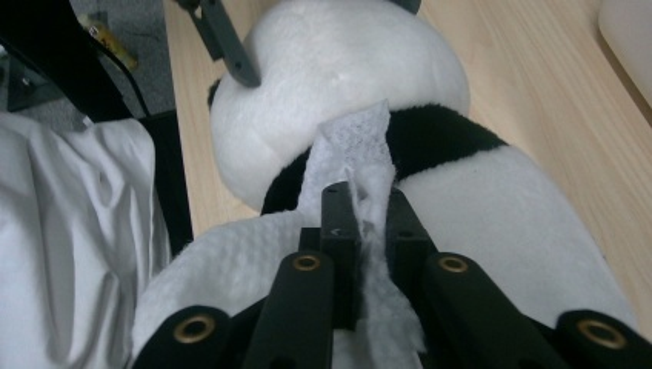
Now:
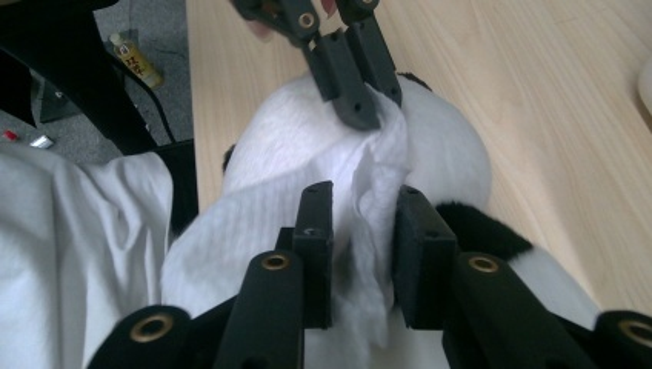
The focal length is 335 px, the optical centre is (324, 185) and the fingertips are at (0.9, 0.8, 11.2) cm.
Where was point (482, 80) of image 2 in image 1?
[454, 24]
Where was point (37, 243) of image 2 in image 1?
[18, 198]
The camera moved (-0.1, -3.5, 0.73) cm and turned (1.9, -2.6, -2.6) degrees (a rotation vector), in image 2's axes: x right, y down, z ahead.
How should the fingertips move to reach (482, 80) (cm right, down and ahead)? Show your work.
Match in image 1: (454, 24)
Lens distortion: small
With the camera's turn undone = (454, 24) rotated by (-1.9, 2.6, 2.6) degrees = (477, 41)
Parallax in y = 41 - 80 = -39 px
Pixels from centre = 41 - 185 = -144 px
Depth = (focal length * move down - pixels from centre * move ahead) / parallax = (335 * (-3.5) - (-144) * 0.73) / (-39) = (-1172.5 - (-105.12)) / (-39) = -1067.38 / (-39) = 27.4 cm
Right of the camera = (x - centre x) * depth / focal length = (482 - 324) * 27.4 / 335 = 12.9 cm
Down from the camera = (y - centre y) * depth / focal length = (80 - 185) * 27.4 / 335 = -8.6 cm
From the fingertips = (right, down, depth) - fingertips = (12.9, -8.6, 27.4) - (0.9, 0.8, 11.2) = (12.0, -9.4, 16.2) cm
Would the fingertips close on that exact spot? no
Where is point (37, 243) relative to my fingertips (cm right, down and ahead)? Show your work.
Match in image 1: (18, 198)
Lens distortion: small
With the camera's turn undone = (18, 198) rotated by (-1.9, 2.6, 2.6) degrees = (44, 195)
Parallax in y = 195 - 243 = -48 px
Pixels from centre = 195 - 185 = 10 px
Depth = (focal length * move down - pixels from centre * move ahead) / parallax = (335 * (-3.5) - 10 * 0.73) / (-48) = (-1172.5 - 7.3) / (-48) = -1179.8 / (-48) = 24.6 cm
Right of the camera: about -21.4 cm
Down from the camera: about 4.3 cm
From the fingertips = (right, down, depth) - fingertips = (-21.4, 4.3, 24.6) - (0.9, 0.8, 11.2) = (-22.3, 3.5, 13.4) cm
Would the fingertips close on that exact spot? no
